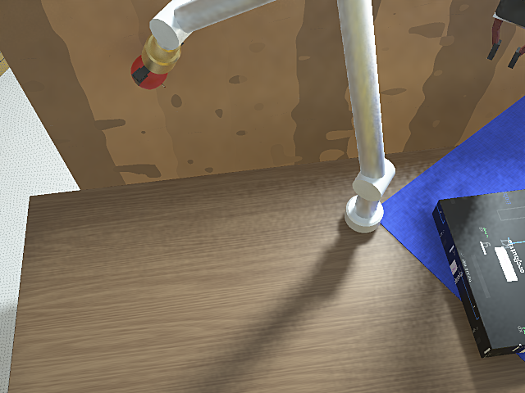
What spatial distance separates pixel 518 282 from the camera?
37.29 inches

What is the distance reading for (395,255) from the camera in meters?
1.043

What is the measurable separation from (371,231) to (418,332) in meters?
0.210

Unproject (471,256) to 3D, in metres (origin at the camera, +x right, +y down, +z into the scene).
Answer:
(0.378, 0.109, 0.975)

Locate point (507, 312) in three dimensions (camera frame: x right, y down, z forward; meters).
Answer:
(0.419, 0.198, 0.920)

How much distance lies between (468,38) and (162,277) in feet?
2.856

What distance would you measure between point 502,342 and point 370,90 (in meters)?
0.478

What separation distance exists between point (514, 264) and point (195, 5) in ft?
2.313

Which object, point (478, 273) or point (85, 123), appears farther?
point (85, 123)

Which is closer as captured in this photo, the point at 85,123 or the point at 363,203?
the point at 363,203

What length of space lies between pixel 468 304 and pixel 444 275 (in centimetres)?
7.6

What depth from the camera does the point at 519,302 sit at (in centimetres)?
92.8

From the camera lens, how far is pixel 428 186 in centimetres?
112.1

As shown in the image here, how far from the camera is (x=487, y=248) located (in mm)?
983

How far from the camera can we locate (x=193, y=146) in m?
1.447

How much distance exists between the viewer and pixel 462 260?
971mm

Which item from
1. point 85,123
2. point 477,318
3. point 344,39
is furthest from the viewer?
point 85,123

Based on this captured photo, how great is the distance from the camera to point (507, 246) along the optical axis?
985 millimetres

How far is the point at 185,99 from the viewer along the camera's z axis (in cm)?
128.7

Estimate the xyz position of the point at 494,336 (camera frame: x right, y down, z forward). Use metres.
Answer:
(0.387, 0.234, 0.899)

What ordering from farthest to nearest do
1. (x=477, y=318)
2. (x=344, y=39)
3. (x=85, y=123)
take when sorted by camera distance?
(x=85, y=123) > (x=477, y=318) > (x=344, y=39)

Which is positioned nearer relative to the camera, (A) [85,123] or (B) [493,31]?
(B) [493,31]

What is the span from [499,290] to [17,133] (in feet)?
6.998
